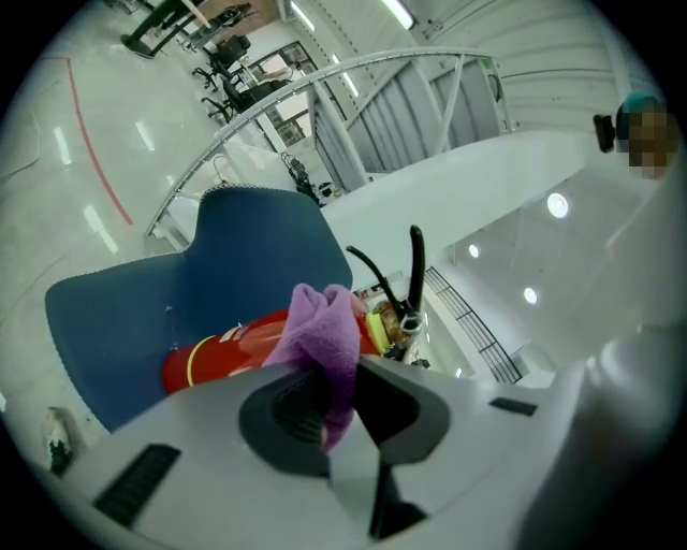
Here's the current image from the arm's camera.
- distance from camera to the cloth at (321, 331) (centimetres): 8.8
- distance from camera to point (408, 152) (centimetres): 84.9
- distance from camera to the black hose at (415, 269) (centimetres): 14.2
